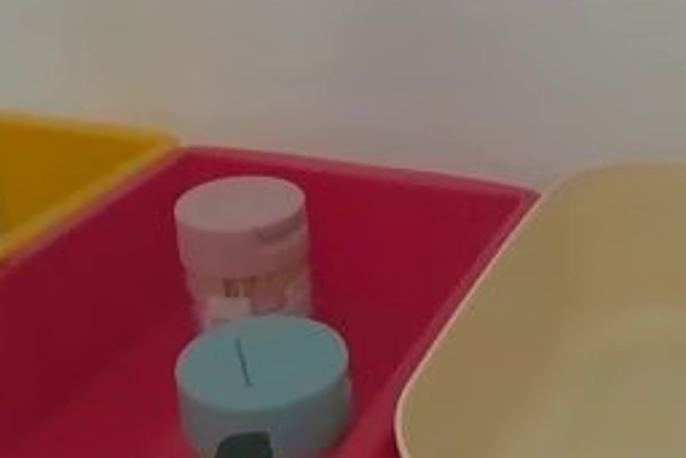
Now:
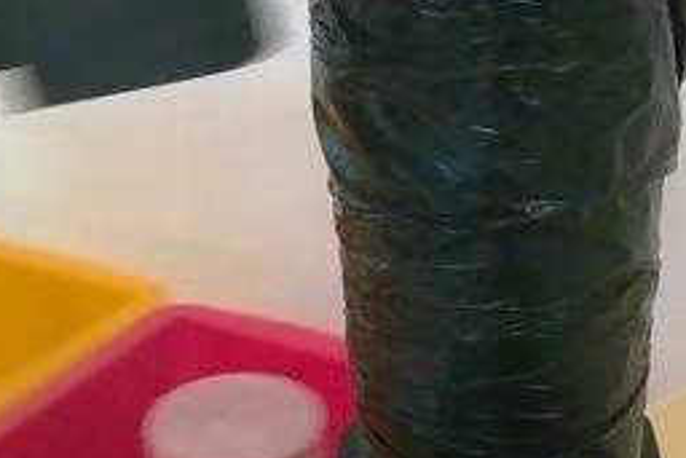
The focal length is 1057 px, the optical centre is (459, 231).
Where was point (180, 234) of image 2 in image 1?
[184, 102]
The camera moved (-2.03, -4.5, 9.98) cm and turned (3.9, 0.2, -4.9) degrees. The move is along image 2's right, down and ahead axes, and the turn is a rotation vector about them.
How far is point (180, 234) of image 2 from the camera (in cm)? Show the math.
Match in image 1: (184, 102)
Lens distortion: small
Corrected for the turn = (184, 102) rotated by (-3.9, -0.2, 4.9) degrees = (191, 151)
Shift in y = 151 - 234 = -83 px
Pixels from centre = 151 - 231 = -80 px
Depth = (focal length × move down - pixels from centre × move ahead) / shift = (1057 × (-4.5) - (-80) × 9.98) / (-83) = (-4756.5 - (-798.4)) / (-83) = -3958.1 / (-83) = 47.7 cm
